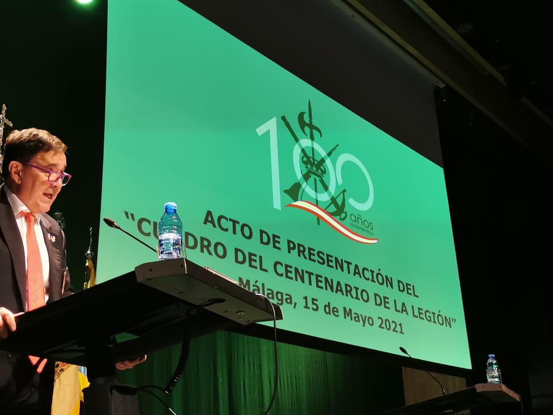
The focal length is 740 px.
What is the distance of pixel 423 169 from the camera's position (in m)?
4.87

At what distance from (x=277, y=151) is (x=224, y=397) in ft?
4.16

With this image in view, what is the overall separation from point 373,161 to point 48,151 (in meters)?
2.55

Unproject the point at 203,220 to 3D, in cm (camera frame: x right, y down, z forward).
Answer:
(-30, 5, 307)

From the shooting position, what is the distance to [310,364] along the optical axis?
14.6ft

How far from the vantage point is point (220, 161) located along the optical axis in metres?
3.32

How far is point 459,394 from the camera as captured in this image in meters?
3.21

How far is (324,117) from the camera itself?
13.7 ft

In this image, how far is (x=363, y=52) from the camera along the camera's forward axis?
16.8 ft

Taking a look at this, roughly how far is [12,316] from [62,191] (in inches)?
64.4

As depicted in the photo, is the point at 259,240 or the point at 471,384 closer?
the point at 259,240

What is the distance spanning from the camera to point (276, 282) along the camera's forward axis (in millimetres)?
3299

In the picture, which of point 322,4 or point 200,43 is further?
point 322,4

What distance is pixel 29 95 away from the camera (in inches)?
117

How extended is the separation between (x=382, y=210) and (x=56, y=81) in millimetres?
2027

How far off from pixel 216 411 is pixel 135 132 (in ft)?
5.00

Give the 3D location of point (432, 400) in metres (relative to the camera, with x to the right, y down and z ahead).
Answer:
(0.68, 0.85, 3.30)

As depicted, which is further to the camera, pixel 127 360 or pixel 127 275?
pixel 127 360

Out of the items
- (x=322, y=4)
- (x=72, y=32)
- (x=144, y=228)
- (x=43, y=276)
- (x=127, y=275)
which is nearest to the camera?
(x=127, y=275)

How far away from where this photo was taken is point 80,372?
2624mm

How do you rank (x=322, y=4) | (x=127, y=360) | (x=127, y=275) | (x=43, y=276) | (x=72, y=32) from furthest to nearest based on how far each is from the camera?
(x=322, y=4)
(x=72, y=32)
(x=43, y=276)
(x=127, y=360)
(x=127, y=275)

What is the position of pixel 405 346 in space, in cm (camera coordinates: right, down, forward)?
(69, 74, 398)

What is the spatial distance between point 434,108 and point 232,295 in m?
4.60
